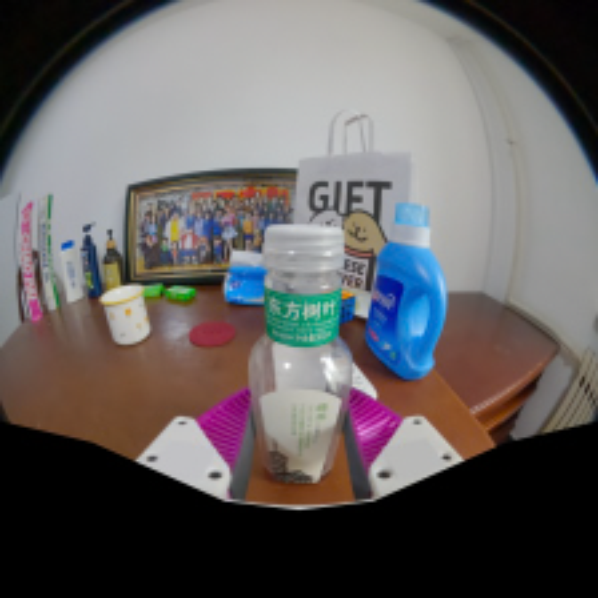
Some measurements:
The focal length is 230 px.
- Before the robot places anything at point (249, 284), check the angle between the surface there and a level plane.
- 70 deg
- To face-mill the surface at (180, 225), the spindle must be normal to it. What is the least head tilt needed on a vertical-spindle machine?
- 77 deg
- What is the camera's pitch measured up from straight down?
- 68 deg
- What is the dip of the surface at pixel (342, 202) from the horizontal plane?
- 89 deg
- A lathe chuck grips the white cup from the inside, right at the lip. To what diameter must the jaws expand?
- 8.5 cm
